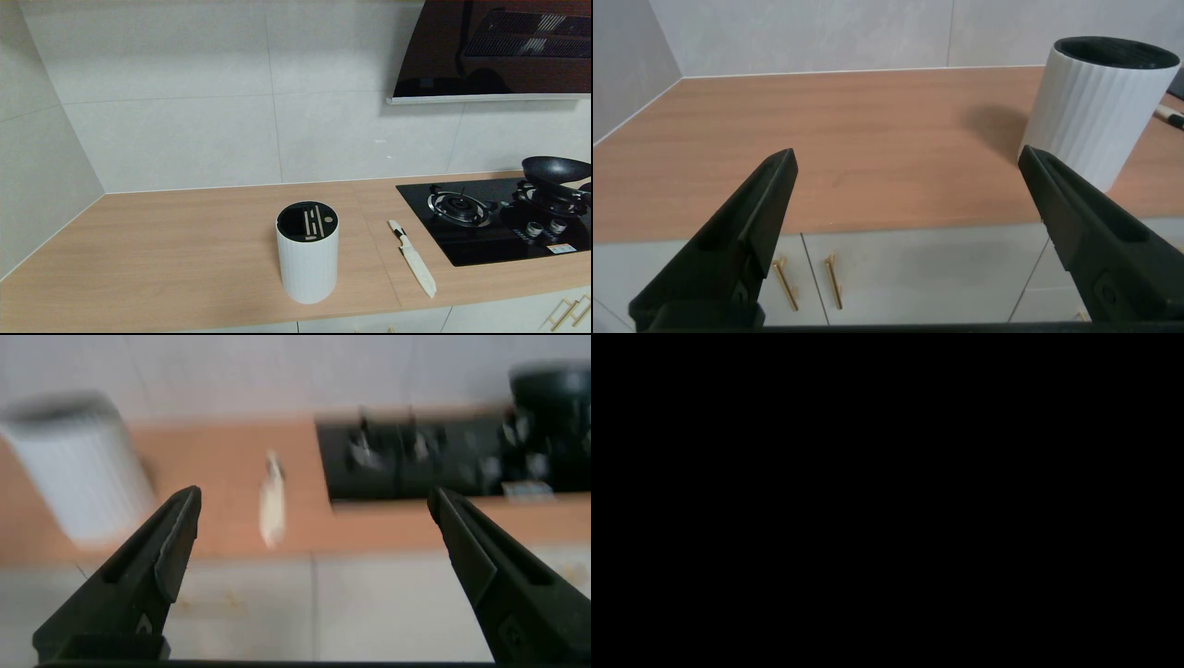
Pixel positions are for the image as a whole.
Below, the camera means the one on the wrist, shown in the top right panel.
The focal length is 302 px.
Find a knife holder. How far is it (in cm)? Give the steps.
Pixel: (1096, 106)
Endpoints: (1044, 70), (1145, 126)
Size in the image = sqrt((1145 - 1044)^2 + (126 - 70)^2) = 115 px
True size ≈ 14.6 cm
Distance from the camera = focal length * true size / size in the image = 302 * 14.6 / 115 = 38.3 cm
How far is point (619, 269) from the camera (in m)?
0.494
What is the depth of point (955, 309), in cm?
65.1
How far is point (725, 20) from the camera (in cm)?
80.8
